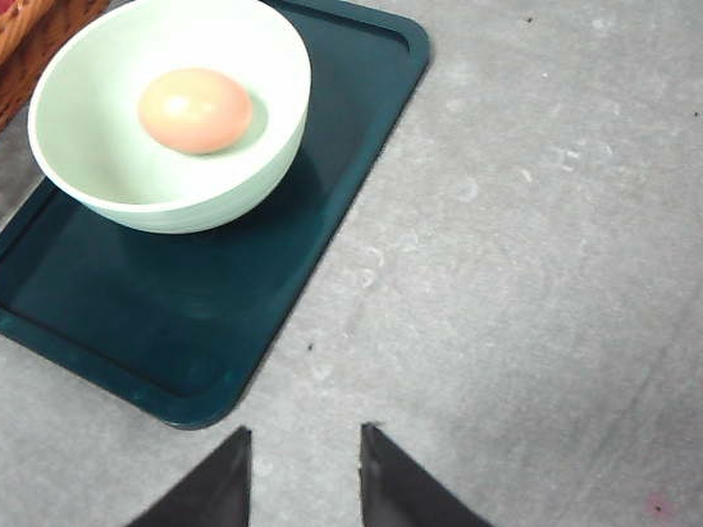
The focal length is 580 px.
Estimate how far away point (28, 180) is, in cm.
33.8
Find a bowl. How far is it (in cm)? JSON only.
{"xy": [92, 147], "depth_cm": 29.4}
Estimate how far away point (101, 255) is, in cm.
30.8
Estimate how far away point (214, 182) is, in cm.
31.3
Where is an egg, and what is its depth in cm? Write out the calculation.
Location: (195, 109)
Edges: (138, 111), (251, 111)
Size in pixels = 251 - 138 = 113 px
Actual size ≈ 5.8 cm
Depth = focal length · actual size / size in pixels = 580 · 5.8 / 113 = 29.8 cm
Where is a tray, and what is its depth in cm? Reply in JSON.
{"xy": [169, 320], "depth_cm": 28.7}
